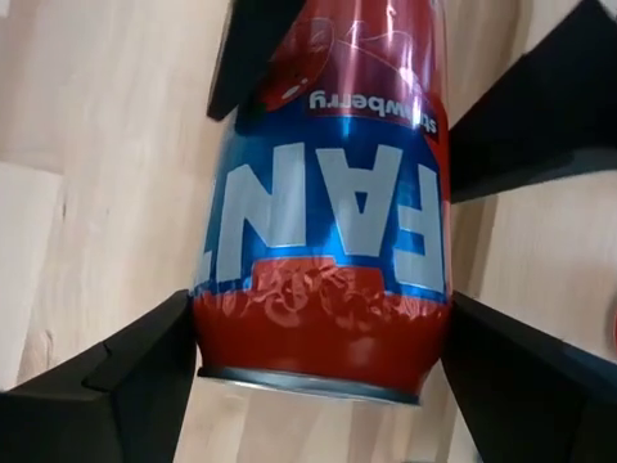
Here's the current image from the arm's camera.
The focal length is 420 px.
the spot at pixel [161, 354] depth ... 7.4 centimetres
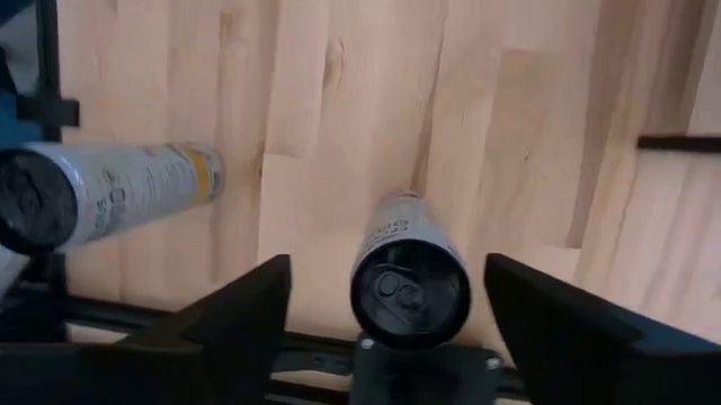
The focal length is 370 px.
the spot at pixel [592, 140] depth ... 28.9 centimetres
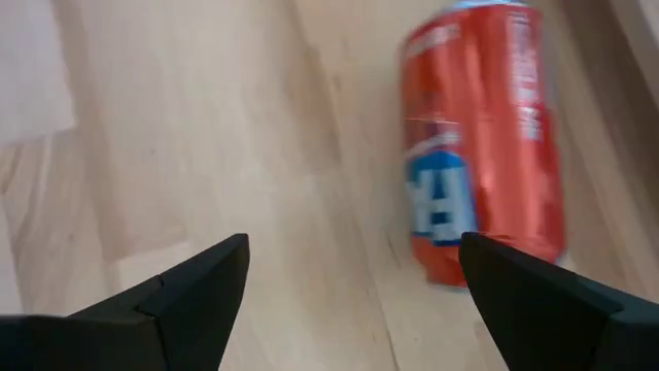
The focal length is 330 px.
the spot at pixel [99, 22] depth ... 19.4 centimetres
